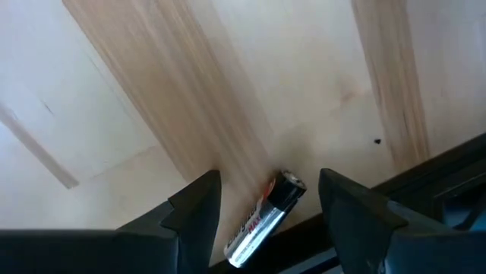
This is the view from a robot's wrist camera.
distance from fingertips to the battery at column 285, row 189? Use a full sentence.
The battery at column 285, row 189 is located 1.4 cm from the end effector's fingertips.

